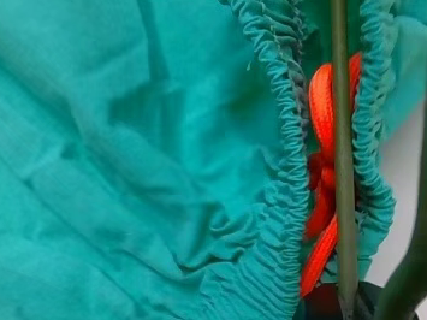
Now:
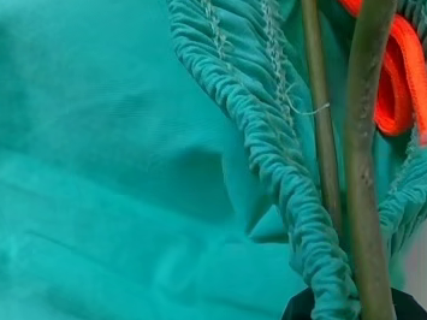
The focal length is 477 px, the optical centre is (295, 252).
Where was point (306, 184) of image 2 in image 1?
moved
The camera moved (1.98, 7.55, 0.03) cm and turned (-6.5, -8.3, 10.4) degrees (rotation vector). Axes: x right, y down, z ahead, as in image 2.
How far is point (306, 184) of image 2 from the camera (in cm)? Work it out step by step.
Match in image 1: it moved, so can't triangulate
Estimated depth ≈ 7.5 cm
